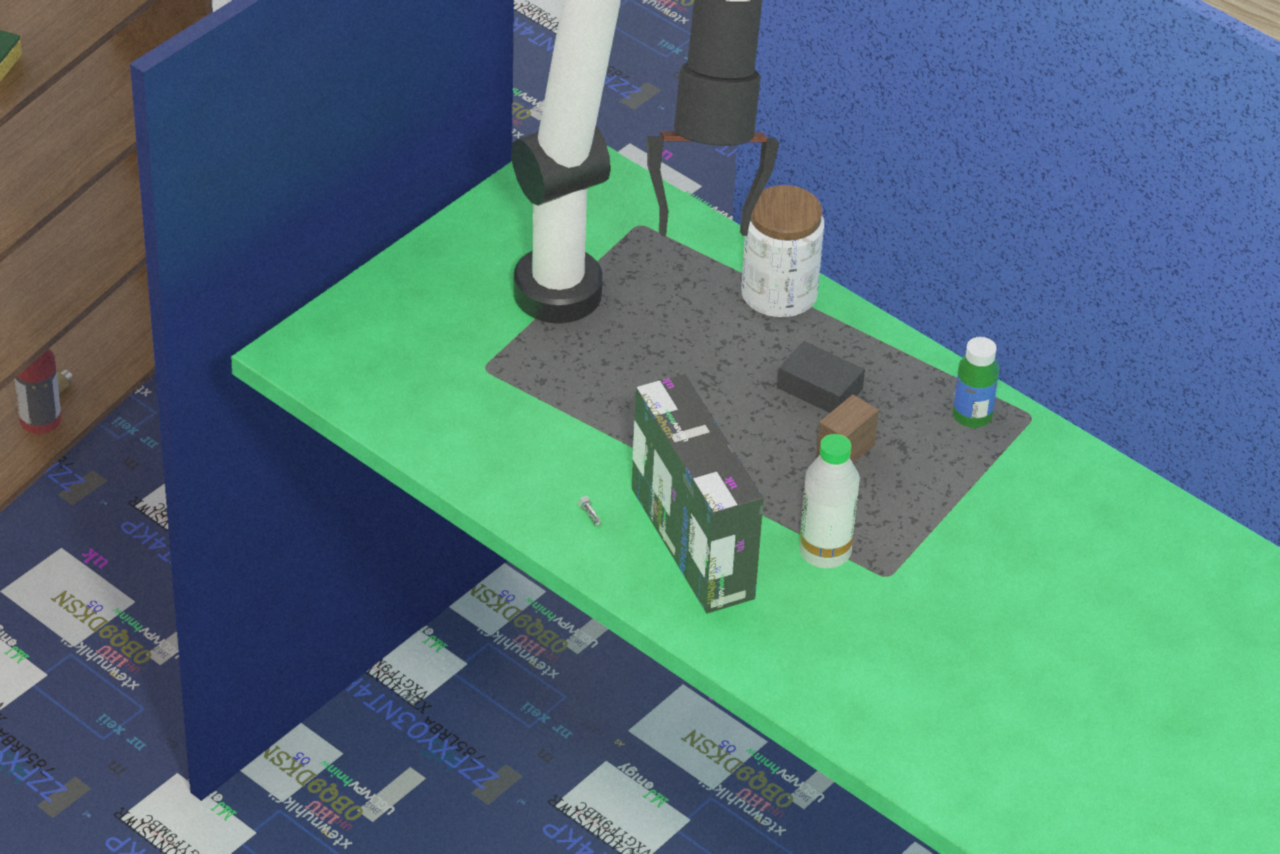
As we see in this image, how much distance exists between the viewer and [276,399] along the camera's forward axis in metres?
3.87

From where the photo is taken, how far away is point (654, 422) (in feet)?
11.91

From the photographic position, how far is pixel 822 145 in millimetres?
4425

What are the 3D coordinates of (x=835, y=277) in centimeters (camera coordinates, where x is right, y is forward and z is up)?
(24.4, 454.3, 18.6)

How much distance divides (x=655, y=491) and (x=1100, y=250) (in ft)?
2.51

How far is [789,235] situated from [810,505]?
0.36m

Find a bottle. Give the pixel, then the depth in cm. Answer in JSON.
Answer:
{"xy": [976, 384], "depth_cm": 379.5}

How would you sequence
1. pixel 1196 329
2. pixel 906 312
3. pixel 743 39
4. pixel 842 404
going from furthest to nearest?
pixel 906 312 → pixel 1196 329 → pixel 842 404 → pixel 743 39

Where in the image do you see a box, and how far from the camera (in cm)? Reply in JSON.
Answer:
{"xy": [819, 377], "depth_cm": 384.1}

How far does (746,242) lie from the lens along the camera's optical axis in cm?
390.9

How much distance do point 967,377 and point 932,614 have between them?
0.934 feet

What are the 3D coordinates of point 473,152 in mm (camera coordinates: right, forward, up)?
(-194, 4234, 319)

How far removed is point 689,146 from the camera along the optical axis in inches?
212.87

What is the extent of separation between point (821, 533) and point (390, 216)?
0.78 metres

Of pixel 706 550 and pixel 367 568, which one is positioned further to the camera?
pixel 367 568

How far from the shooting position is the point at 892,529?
3729 millimetres

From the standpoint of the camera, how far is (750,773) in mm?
4551

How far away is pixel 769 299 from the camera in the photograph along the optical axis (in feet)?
12.88

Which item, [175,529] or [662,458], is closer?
[662,458]
